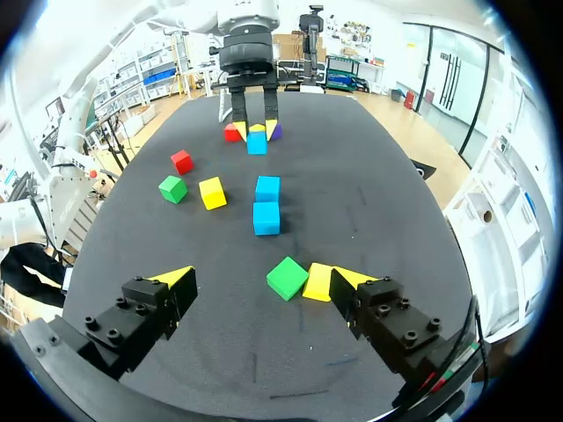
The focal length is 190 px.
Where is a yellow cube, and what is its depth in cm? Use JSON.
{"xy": [214, 198], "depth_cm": 24.6}
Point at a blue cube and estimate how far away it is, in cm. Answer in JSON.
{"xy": [266, 211], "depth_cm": 21.7}
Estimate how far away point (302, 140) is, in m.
0.373
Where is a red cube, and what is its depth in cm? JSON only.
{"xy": [182, 162], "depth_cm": 29.9}
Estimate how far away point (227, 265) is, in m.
0.204
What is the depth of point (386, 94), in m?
3.552
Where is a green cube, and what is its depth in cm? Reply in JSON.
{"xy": [286, 279], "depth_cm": 16.5}
